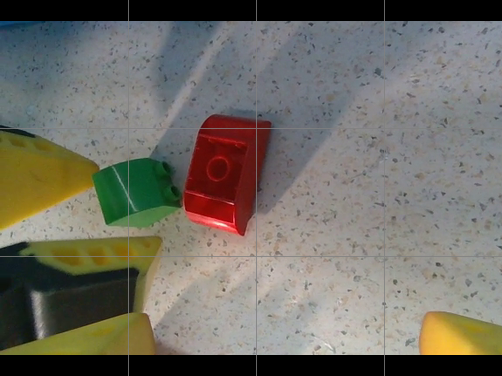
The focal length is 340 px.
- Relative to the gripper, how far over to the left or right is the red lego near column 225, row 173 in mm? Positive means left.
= +30
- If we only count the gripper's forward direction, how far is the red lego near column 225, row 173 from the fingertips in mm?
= 95
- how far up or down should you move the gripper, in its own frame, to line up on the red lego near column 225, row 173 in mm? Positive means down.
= -9
